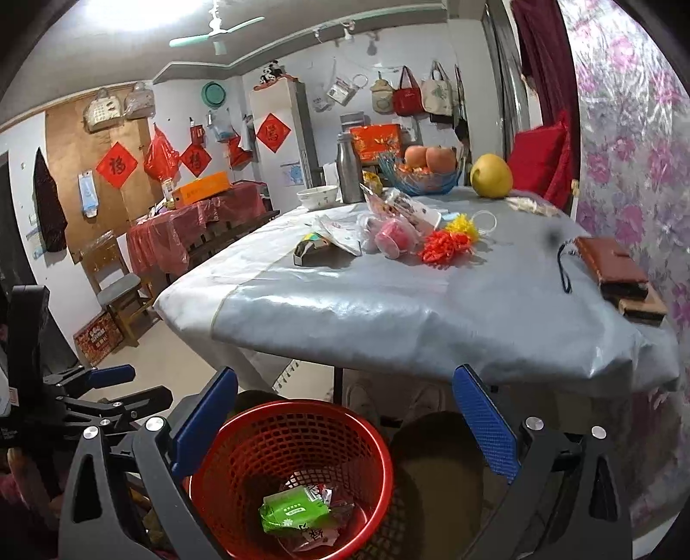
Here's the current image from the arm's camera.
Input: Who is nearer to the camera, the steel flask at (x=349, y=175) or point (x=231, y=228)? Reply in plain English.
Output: The steel flask at (x=349, y=175) is closest.
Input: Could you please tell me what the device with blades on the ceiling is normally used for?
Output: It is a fan, normally used to move air around and keep a room cool.
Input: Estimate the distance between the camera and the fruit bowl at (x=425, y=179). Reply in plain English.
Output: 2.2 feet or so.
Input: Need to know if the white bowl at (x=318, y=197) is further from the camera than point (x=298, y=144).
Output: Nope.
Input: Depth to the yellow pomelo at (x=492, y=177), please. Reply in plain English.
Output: About 2.0 feet.
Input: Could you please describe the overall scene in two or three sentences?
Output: This is an indoor room with a large table under a shiny grey cover, holding fruit, crumpled packaging and other small items. Bags and red diamond-shaped decorations hang on the walls, and a ceiling fan is overhead. Dark gripper parts with blue pads appear in the foreground.
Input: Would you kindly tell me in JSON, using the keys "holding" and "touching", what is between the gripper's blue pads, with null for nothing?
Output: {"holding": null, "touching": null}
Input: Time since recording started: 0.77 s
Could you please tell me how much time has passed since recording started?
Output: 0.77 s have passed since recording started.
